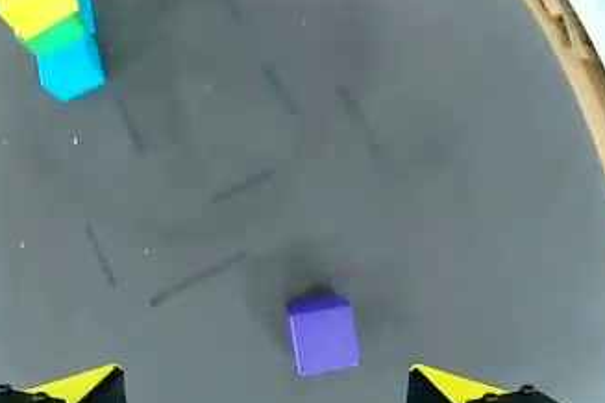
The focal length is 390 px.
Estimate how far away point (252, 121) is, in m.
0.21
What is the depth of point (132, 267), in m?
0.20
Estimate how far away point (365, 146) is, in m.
0.21
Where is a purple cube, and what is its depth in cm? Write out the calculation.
Location: (322, 333)
Endpoints: (289, 335), (353, 324)
Size in pixels = √((353 - 289)² + (335 - 324)²) = 65 px
Real size ≈ 3.0 cm
Depth = focal length × real size / size in pixels = 390 × 3.0 / 65 = 18.0 cm
